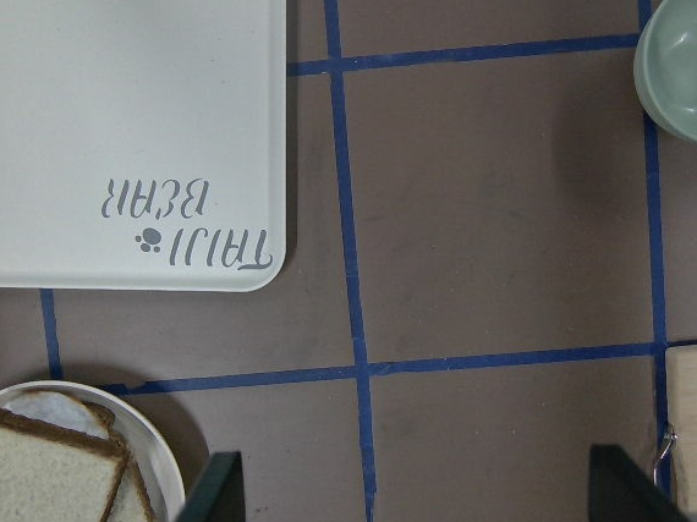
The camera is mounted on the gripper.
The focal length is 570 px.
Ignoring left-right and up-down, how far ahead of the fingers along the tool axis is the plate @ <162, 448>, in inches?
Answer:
approximately 11.1 inches
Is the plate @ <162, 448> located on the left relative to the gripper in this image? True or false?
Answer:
true
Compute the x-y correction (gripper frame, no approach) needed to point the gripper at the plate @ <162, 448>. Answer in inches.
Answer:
7.1 inches left, 5.1 inches down
